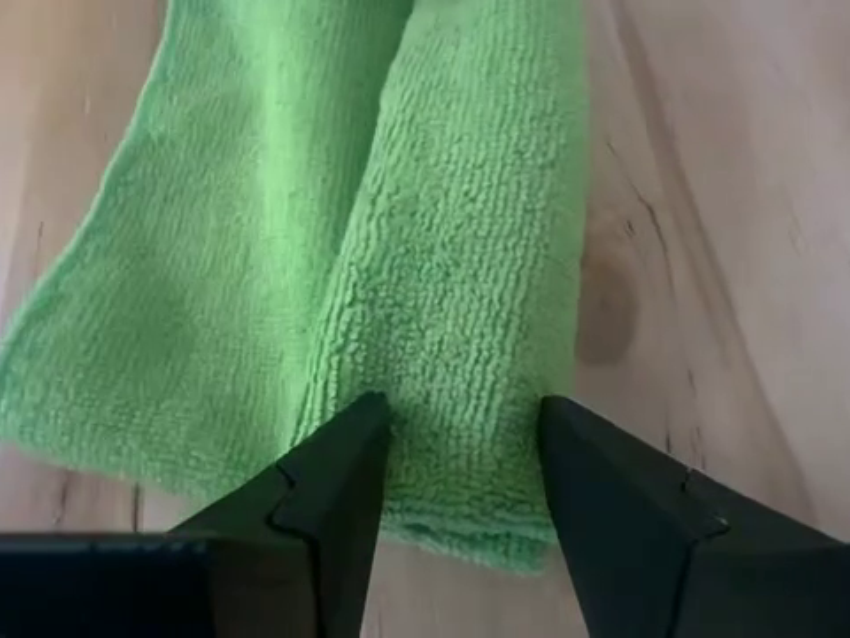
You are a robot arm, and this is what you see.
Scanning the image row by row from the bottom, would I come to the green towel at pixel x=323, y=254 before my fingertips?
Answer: No.
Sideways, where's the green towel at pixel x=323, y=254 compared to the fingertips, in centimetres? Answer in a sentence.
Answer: The lateral move that lines the hand up with the green towel at pixel x=323, y=254 is 3.3 centimetres left.
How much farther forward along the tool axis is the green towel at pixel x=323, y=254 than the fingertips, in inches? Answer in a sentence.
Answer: In the pointing direction, the distance still to close between the jaws and the green towel at pixel x=323, y=254 is 1.3 inches.
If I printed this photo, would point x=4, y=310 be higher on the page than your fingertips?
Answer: Yes.
